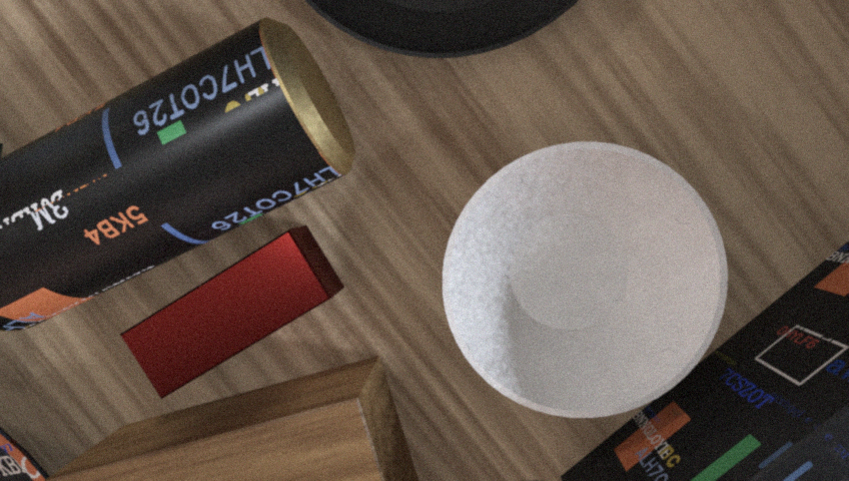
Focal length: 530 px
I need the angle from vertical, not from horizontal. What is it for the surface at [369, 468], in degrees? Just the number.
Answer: 90
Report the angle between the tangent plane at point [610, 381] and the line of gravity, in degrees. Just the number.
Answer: 44
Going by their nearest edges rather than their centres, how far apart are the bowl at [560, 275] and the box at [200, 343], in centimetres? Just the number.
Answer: 3.9
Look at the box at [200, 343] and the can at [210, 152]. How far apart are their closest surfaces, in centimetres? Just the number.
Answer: 0.8
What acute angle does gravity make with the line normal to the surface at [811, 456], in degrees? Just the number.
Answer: 0
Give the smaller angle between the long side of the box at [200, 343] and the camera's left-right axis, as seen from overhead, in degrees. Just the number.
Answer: 31
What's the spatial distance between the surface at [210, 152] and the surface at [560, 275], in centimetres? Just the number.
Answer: 12.3
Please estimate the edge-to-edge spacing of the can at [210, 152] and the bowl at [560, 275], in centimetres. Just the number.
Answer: 3.9
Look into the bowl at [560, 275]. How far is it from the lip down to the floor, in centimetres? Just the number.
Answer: 2.2
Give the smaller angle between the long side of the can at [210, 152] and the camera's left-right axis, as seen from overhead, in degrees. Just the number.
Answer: 25
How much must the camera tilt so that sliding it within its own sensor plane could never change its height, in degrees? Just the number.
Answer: 7
